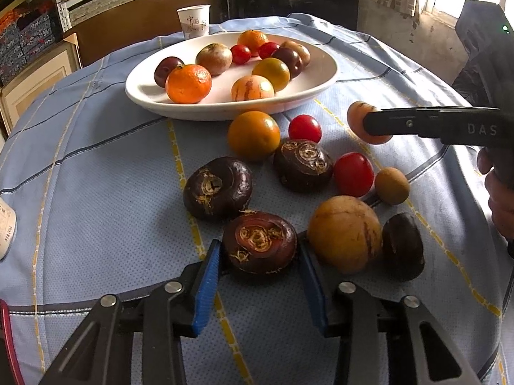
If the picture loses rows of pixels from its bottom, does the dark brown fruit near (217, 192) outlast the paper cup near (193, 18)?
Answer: no
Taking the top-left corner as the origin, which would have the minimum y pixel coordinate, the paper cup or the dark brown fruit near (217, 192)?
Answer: the paper cup
